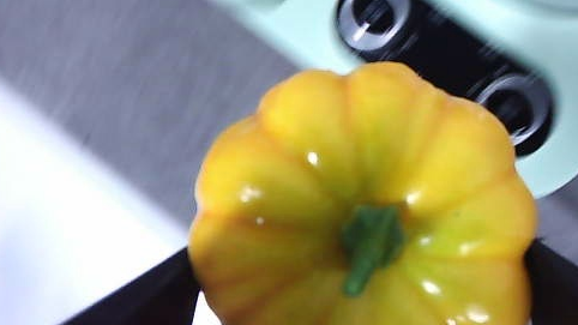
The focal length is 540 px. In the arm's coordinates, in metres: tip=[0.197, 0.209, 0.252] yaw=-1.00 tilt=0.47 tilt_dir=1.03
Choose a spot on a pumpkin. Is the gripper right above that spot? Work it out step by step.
Pumpkin: pixel (362, 235)
Where the gripper would land: (365, 261)
Error right in the image ≈ 0.005 m
Error up in the image ≈ 0.009 m
Image right, in the arm's axes = (cos(yaw), sin(yaw)) = (cos(-1.00), sin(-1.00)) = (0.540, -0.841)
Image up, in the arm's axes = (-sin(yaw), cos(yaw)) = (0.841, 0.540)
Move = error right · image right + error up · image up = 0.005 · (0.540, -0.841) + 0.009 · (0.841, 0.540) = (0.010, 0.001) m
Goal = tip + move = (0.197, 0.209) + (0.010, 0.001) = (0.207, 0.210) m
Distance to move = √(0.010² + 0.001²) = 0.010 m
Lined up (within 0.02 m)? 0.010 < 0.02, so yes
